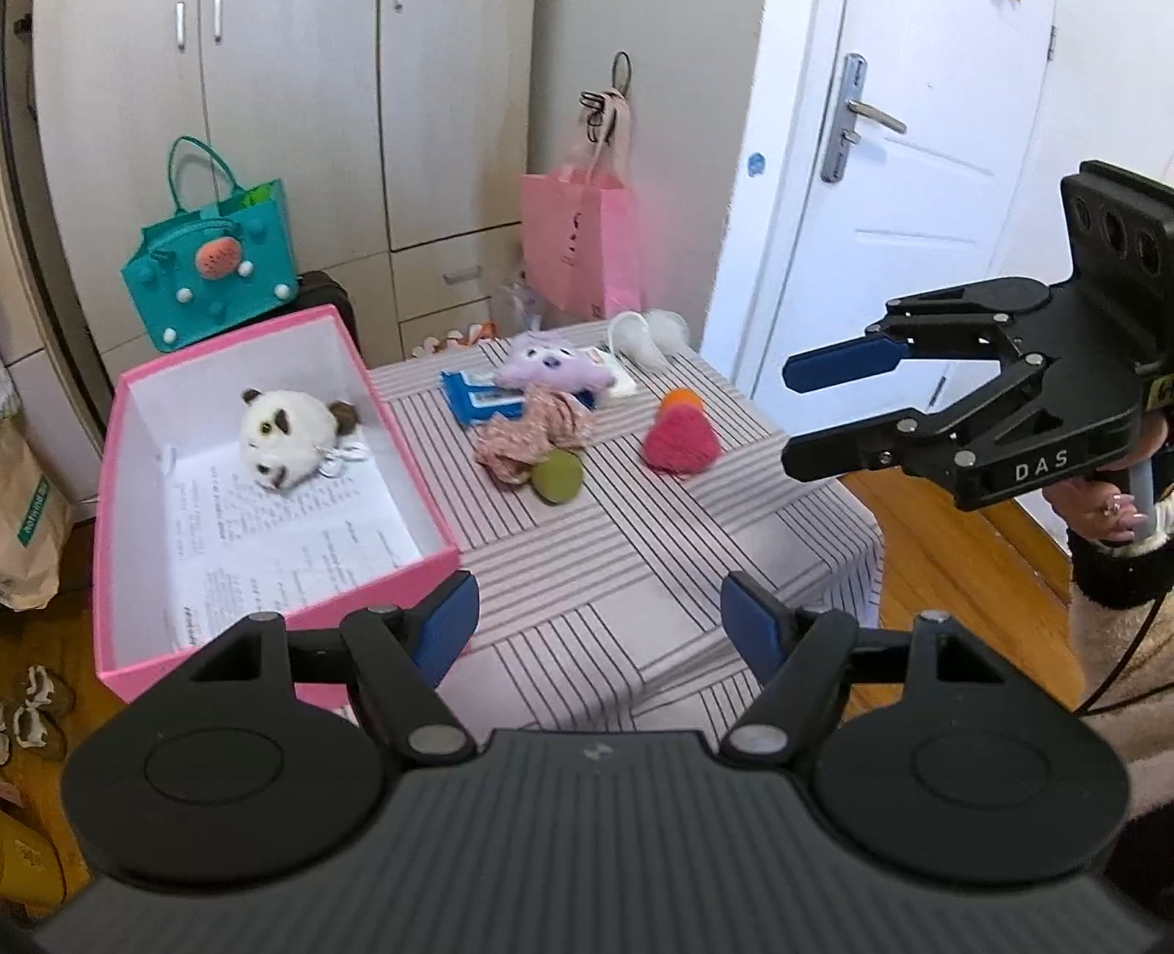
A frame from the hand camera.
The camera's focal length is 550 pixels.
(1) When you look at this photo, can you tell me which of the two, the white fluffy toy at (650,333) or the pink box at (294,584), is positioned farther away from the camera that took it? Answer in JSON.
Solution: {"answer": "white fluffy toy"}
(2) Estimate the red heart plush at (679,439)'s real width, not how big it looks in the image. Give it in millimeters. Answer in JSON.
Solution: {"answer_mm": 65}
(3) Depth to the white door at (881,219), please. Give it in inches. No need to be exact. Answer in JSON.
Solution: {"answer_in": 33}
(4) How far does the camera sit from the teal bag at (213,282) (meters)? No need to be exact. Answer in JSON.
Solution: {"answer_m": 0.73}
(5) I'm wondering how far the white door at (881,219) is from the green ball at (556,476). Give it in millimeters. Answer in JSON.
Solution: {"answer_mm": 831}
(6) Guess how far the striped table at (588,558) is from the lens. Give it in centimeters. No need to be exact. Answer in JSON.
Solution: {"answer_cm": 39}
